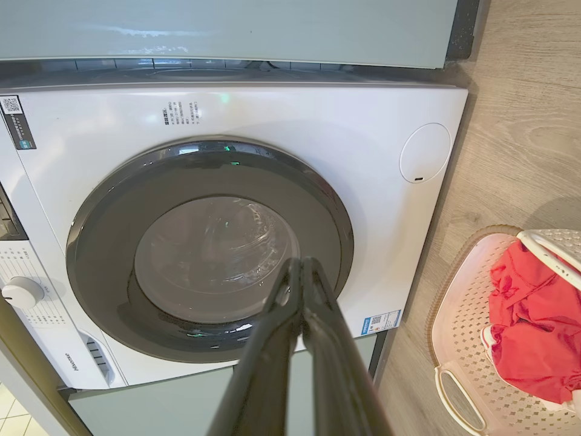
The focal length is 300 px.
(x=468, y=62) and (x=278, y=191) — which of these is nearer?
(x=278, y=191)

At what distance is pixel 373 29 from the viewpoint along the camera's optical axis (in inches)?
17.13

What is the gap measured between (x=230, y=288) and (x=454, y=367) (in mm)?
427

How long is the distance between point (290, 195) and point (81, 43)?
341mm

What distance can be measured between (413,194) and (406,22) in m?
0.295

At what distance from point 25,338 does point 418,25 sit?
0.863m

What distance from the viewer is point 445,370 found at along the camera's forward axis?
18.44 inches

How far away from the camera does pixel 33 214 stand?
0.437m

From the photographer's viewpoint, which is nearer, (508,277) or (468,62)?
(508,277)

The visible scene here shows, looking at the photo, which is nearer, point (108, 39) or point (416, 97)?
point (108, 39)

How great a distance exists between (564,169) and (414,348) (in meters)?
0.578

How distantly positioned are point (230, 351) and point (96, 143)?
1.515ft

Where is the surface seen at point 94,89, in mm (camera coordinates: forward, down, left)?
(387, -167, 256)

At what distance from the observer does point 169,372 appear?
65.8 centimetres

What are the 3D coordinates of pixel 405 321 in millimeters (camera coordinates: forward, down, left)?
(807, 282, -313)

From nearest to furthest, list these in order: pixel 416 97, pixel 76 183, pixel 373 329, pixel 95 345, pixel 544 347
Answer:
1. pixel 544 347
2. pixel 76 183
3. pixel 416 97
4. pixel 95 345
5. pixel 373 329

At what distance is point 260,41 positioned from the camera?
410 mm

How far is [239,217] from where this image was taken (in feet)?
1.754

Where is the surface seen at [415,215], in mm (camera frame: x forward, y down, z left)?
(612, -6, -258)

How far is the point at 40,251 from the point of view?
1.525 ft

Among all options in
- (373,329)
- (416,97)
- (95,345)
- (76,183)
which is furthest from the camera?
(373,329)

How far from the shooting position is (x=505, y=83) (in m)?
0.469

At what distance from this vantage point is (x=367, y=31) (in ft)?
1.426
